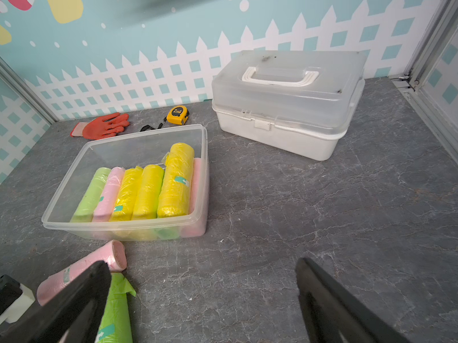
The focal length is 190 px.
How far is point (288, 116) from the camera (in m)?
0.353
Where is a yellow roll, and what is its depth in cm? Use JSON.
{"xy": [173, 206], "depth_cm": 29.5}
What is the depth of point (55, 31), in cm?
56.6
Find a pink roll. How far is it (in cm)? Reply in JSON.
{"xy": [110, 254], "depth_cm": 32.4}
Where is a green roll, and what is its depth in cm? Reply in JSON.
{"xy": [89, 201], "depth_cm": 40.5}
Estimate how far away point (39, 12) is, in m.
0.533
